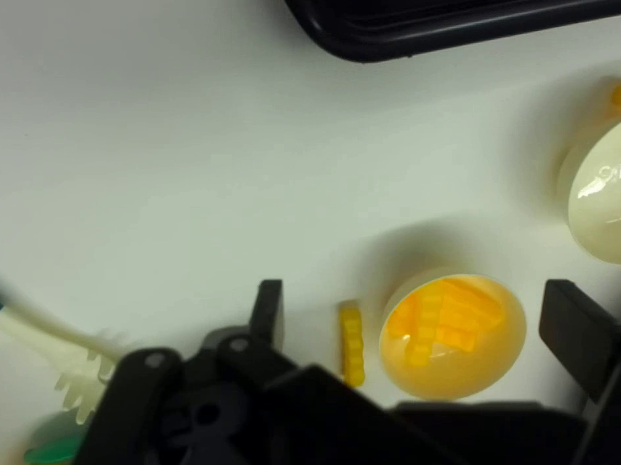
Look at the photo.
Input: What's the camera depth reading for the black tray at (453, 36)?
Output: 20.1 cm
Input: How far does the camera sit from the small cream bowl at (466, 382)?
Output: 28.1 cm
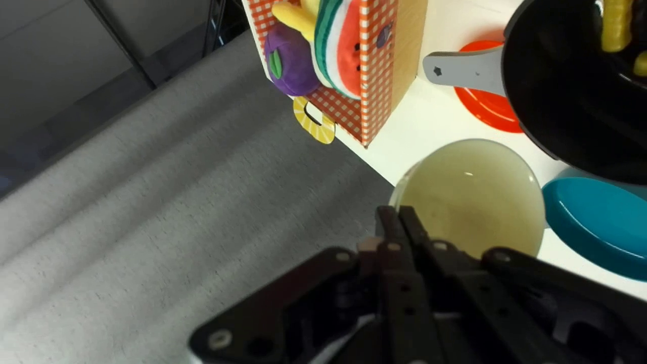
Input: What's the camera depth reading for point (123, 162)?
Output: 123.4 cm
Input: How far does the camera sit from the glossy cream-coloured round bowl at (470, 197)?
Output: 18.5 cm
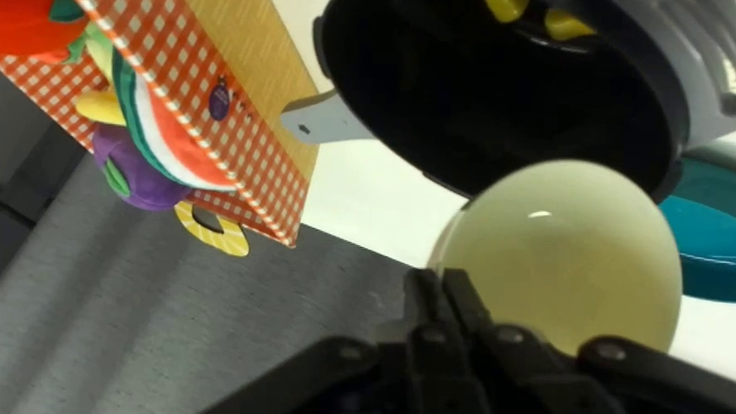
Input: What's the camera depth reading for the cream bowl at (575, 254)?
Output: 18.9 cm
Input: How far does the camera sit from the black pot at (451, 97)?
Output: 24.9 cm
